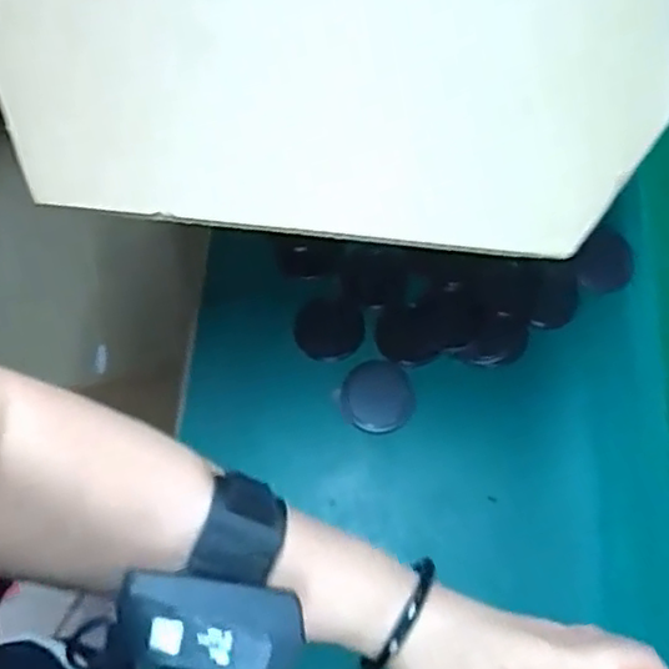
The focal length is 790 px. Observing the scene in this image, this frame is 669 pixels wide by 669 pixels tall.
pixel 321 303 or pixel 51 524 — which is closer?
pixel 51 524

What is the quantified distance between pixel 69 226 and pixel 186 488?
97.1cm

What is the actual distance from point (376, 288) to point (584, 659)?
318 mm

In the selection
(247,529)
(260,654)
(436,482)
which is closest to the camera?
(260,654)

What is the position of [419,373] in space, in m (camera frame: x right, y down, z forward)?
(0.063, 0.029, 0.582)

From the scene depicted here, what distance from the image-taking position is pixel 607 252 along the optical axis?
59.4 centimetres

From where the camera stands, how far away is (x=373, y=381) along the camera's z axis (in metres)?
0.583

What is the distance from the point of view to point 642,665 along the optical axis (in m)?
0.351

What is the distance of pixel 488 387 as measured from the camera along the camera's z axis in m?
0.571

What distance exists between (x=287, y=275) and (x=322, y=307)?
1.45 inches

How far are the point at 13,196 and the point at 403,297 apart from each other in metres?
0.806

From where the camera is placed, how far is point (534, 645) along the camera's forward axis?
13.62 inches

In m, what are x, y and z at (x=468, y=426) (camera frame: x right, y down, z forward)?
(0.095, 0.065, 0.563)

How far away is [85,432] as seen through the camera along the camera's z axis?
32.4 centimetres

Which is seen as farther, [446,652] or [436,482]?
[436,482]

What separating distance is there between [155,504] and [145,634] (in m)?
0.051

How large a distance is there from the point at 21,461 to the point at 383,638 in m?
0.170

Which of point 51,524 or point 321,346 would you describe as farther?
point 321,346

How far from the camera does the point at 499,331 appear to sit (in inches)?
22.92

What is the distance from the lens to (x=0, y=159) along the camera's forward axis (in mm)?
1168

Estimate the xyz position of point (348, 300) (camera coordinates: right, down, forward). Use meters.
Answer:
(0.011, -0.026, 0.600)

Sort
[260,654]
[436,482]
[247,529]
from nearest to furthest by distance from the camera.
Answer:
[260,654], [247,529], [436,482]

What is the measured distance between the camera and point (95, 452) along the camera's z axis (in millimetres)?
321
